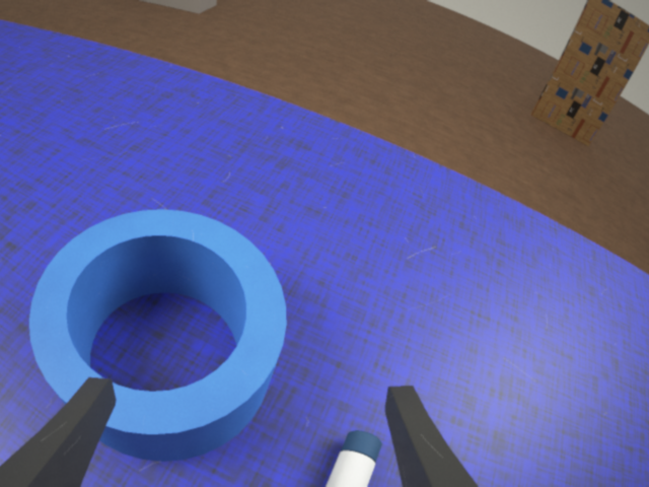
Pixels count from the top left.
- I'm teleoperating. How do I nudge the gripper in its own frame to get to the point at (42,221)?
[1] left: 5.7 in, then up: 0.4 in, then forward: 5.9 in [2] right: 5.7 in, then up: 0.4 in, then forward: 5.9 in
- [1]
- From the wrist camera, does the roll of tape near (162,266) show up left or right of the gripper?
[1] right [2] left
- [2]
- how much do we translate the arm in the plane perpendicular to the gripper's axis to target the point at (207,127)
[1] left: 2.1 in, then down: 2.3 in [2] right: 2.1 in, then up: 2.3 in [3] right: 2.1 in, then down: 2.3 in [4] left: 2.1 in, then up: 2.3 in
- [4]
